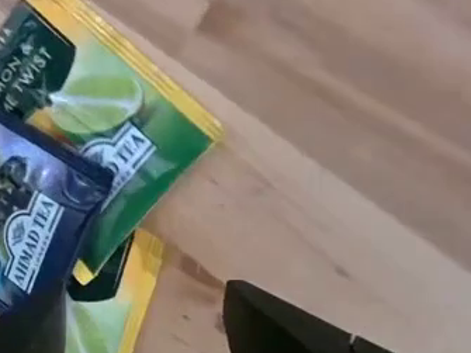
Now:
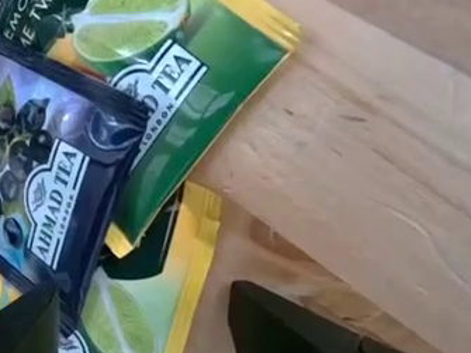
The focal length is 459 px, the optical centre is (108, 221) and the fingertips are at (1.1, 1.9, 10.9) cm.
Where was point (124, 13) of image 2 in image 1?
[93, 97]
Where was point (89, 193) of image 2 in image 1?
[62, 235]
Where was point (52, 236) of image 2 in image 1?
[28, 267]
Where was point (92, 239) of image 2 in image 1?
[63, 270]
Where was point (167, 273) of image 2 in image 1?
[119, 296]
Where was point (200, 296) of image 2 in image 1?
[145, 314]
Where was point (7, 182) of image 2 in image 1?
out of view
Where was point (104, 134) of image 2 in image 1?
[77, 191]
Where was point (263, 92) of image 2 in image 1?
[196, 167]
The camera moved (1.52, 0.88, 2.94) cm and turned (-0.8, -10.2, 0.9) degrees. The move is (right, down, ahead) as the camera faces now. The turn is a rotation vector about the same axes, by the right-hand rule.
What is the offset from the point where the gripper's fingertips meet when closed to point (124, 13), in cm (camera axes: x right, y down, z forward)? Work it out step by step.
In image 1: (93, 97)
Lens distortion: small
With the camera's turn undone = (93, 97) rotated by (0.8, 10.2, -0.9) degrees = (173, 88)
Shift in y = 88 − 13 = 75 px
Pixels from centre = 88 − 221 = -133 px
Depth = (focal length × move down − pixels from centre × move ahead) ÷ shift = (459 × 0.88 − (-133) × 2.94) ÷ 75 = (403.92 − (-391.02)) ÷ 75 = 794.94 ÷ 75 = 10.6 cm
Right of the camera = (x − centre x) × depth ÷ focal length = (124 − 108) × 10.6 ÷ 459 = 0.4 cm
Down from the camera = (y − centre y) × depth ÷ focal length = (13 − 221) × 10.6 ÷ 459 = -4.8 cm
Offset = (right, down, depth) − fingertips = (0.4, -4.8, 10.6) − (1.1, 1.9, 10.9) = (-0.7, -6.7, -0.3) cm
Between the fingers? no
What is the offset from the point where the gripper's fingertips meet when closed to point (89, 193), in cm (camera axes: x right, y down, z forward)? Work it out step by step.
In image 1: (62, 235)
Lens distortion: small
With the camera's turn undone = (62, 235) rotated by (0.8, 10.2, -0.9) degrees = (144, 229)
Shift in x = 144 − 89 = 55 px
Pixels from centre = 144 − 108 = 36 px
Depth = (focal length × move right − pixels from centre × move ahead) ÷ shift = (459 × 1.52 − 36 × 2.94) ÷ 55 = (697.68 − 105.84) ÷ 55 = 591.84 ÷ 55 = 10.8 cm
Right of the camera = (x − centre x) × depth ÷ focal length = (89 − 108) × 10.8 ÷ 459 = -0.4 cm
Down from the camera = (y − centre y) × depth ÷ focal length = (193 − 221) × 10.8 ÷ 459 = -0.7 cm
Offset = (right, down, depth) − fingertips = (-0.4, -0.7, 10.8) − (1.1, 1.9, 10.9) = (-1.5, -2.6, -0.1) cm
Between the fingers? no
